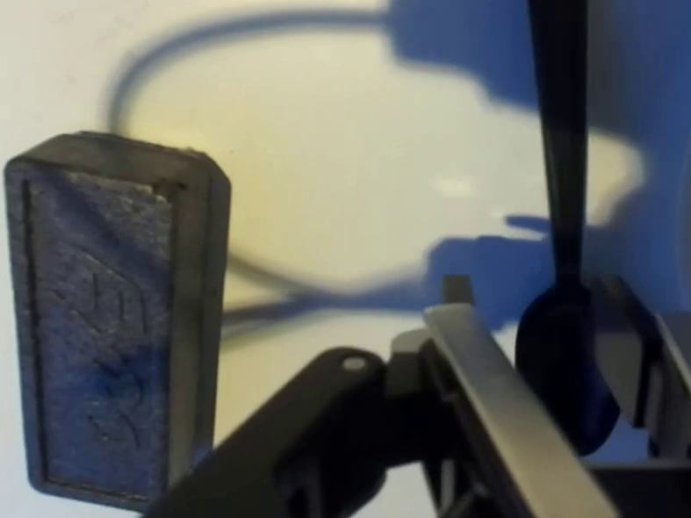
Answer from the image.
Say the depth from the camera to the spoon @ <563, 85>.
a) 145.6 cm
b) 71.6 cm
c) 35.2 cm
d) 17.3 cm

d

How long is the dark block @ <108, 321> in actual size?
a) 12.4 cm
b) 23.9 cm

a

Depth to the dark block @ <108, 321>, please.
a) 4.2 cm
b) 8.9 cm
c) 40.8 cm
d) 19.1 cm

d

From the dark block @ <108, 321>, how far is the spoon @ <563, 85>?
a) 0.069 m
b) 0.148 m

b

